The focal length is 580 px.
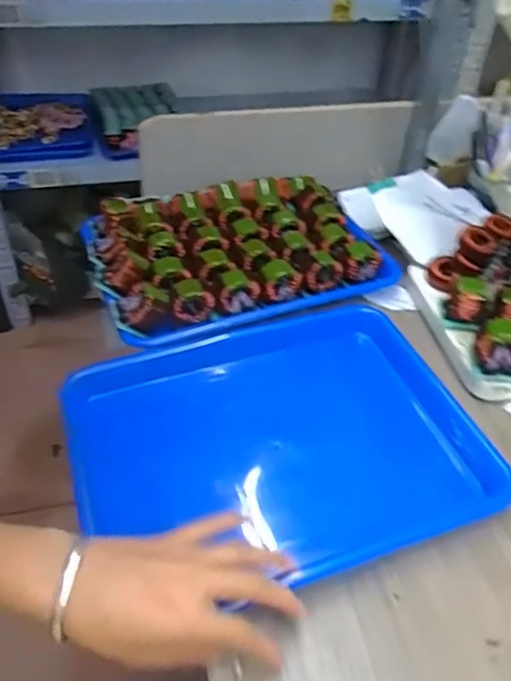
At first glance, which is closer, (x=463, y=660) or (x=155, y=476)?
(x=463, y=660)

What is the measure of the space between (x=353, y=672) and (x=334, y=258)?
406 millimetres

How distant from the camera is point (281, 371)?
1.989ft

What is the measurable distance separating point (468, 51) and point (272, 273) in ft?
3.81

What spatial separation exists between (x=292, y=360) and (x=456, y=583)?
25.6cm

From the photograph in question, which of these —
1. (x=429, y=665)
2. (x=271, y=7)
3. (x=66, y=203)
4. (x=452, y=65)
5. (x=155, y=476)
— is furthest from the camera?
(x=66, y=203)

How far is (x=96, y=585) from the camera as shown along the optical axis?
0.34 metres

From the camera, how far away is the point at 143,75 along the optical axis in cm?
162.4

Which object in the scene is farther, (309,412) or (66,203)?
(66,203)

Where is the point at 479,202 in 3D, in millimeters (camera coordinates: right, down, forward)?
(321, -200, 808)

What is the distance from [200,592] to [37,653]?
38.70 inches

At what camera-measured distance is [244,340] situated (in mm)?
596

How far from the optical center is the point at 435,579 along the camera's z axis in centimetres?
44.3

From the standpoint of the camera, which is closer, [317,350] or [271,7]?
[317,350]

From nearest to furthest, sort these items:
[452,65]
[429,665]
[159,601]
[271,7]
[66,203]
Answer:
1. [159,601]
2. [429,665]
3. [271,7]
4. [452,65]
5. [66,203]

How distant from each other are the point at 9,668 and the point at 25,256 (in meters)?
0.98

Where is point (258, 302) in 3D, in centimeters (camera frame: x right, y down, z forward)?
(0.3, -4.4, 63.8)

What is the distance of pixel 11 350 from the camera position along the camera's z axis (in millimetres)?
1677

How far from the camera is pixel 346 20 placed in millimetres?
1345

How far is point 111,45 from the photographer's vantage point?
1.49m

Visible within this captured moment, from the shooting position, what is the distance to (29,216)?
5.771ft

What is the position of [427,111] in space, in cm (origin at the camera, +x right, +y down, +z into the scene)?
(25.0, -33.5, 81.2)

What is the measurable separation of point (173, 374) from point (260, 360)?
9.1 centimetres
